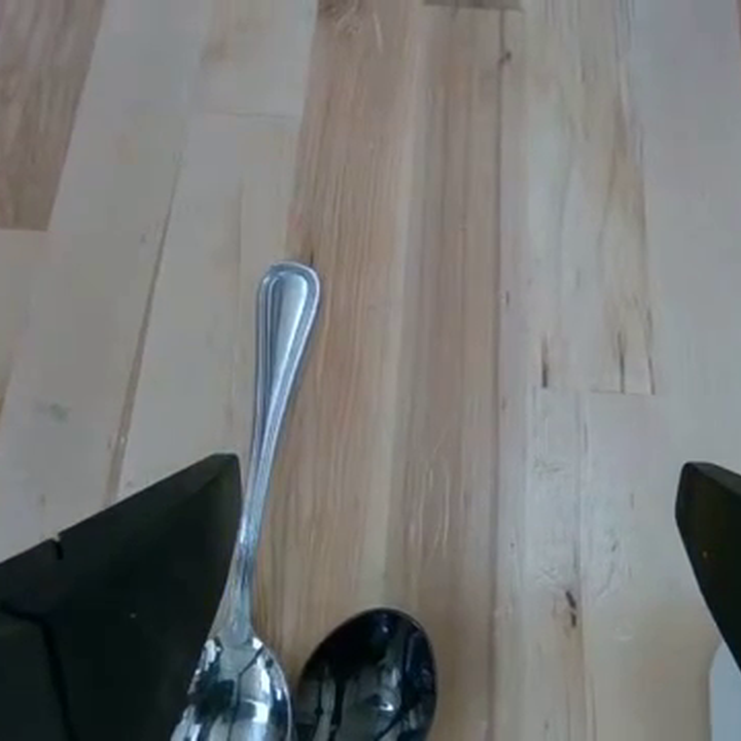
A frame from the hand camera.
Report the distance the dark spoon located at (367, 676) lies ahead of the fingertips along the gripper's heading. In meters, please.
0.044
What left-right shift would put the TCP in line with the dark spoon located at (367, 676) (meters)?
0.020 left
What's the vertical misalignment between the gripper heading and the dark spoon located at (367, 676), seen in the wrist cam (meters)?
0.083 down
